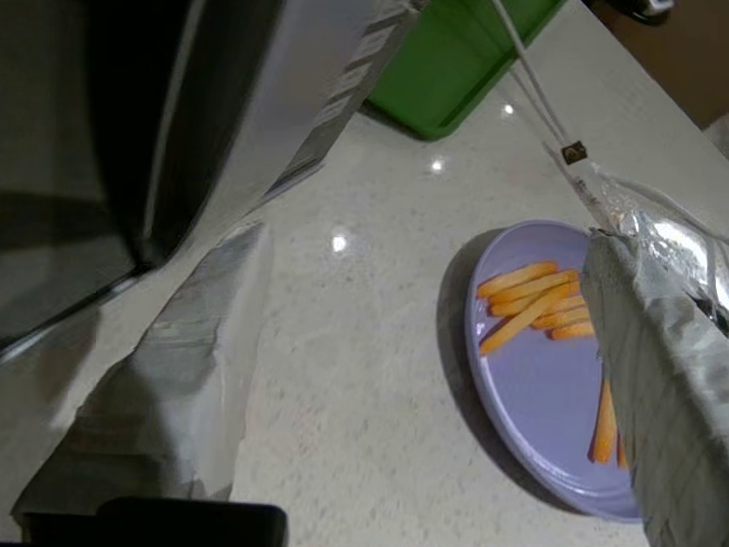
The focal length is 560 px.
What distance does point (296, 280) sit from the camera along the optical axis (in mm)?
295

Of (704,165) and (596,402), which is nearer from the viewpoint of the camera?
(596,402)

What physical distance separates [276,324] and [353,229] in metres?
0.078

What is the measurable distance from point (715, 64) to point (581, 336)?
1.570 metres

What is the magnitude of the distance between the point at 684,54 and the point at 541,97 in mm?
1395

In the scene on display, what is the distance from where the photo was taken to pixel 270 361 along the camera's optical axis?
0.882 feet

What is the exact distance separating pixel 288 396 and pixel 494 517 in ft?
0.402

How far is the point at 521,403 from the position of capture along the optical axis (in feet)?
1.054

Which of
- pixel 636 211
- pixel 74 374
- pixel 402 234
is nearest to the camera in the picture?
pixel 74 374

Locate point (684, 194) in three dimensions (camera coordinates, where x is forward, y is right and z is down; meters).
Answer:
(0.533, 0.310, -0.076)

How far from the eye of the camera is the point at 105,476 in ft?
0.225

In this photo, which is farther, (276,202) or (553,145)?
(553,145)

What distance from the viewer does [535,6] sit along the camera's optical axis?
531 mm

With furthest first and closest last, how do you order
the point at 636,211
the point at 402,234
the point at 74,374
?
the point at 636,211 > the point at 402,234 > the point at 74,374

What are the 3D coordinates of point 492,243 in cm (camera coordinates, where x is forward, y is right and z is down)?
(33.8, 7.7, -1.8)

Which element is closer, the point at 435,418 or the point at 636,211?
the point at 435,418

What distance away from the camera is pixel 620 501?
319 millimetres

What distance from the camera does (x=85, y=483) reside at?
0.224 feet

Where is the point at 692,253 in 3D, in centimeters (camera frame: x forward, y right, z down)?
(49.6, 29.7, -1.8)

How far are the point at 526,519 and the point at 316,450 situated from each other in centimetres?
12.2

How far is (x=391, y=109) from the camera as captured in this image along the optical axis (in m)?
0.365

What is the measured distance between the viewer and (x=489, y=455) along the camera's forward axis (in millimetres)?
294

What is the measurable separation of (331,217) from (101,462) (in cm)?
25.8
